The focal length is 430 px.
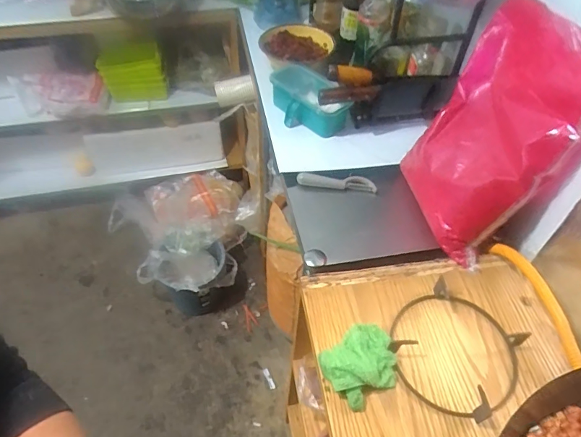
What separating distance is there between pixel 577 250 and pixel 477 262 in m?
0.150

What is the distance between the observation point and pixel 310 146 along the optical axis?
3.323 ft

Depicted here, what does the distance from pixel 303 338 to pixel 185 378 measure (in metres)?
0.716

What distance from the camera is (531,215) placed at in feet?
2.448

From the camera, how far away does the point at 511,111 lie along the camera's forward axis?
65.4cm

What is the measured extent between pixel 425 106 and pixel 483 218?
1.166ft

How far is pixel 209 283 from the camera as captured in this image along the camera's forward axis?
134.0 cm

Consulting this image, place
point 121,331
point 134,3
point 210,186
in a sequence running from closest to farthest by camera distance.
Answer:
1. point 134,3
2. point 121,331
3. point 210,186

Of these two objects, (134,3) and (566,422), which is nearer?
(566,422)

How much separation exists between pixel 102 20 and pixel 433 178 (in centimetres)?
99.4

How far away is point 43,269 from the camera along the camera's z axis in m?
1.646

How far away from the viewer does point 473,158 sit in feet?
2.327

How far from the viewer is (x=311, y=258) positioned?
2.545 ft

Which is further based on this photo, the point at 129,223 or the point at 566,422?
the point at 129,223

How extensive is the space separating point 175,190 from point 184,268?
0.528 meters

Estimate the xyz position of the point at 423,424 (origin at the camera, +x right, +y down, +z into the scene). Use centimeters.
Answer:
(18.3, 28.2, 59.7)

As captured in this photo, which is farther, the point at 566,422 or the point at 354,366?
the point at 354,366

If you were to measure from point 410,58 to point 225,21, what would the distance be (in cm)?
89.7

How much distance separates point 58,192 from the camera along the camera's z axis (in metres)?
1.809

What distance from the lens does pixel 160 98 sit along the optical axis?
1552 mm

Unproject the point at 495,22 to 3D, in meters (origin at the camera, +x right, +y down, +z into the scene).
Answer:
(0.341, -0.325, 0.724)

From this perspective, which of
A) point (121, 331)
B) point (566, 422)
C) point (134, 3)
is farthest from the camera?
point (121, 331)

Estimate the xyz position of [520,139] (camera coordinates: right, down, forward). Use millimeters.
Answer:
(336, -114, 634)
